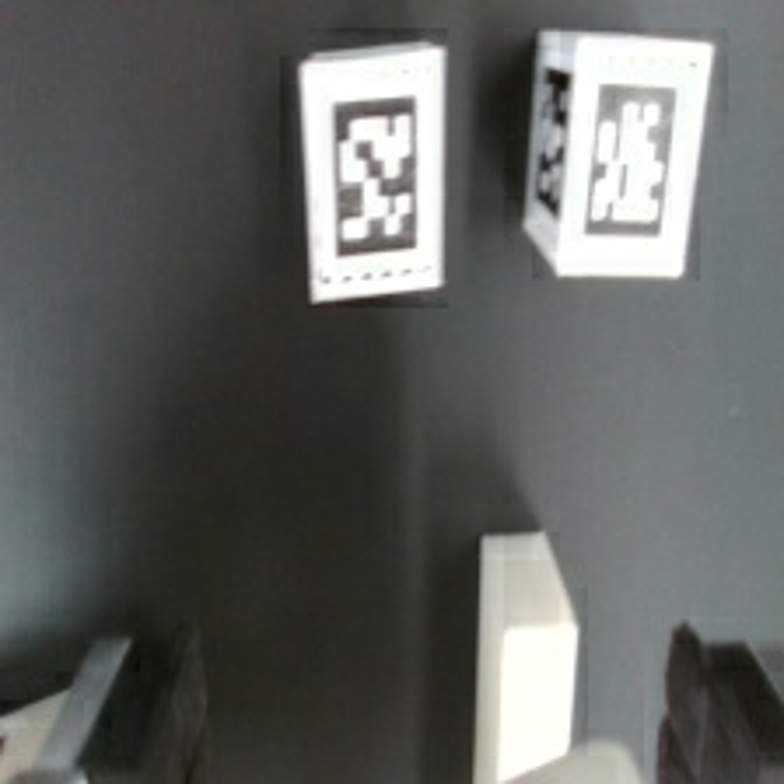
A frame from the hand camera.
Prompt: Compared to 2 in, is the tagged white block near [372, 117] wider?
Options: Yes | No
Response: No

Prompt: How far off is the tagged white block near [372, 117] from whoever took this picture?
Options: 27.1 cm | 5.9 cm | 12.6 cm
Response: 12.6 cm

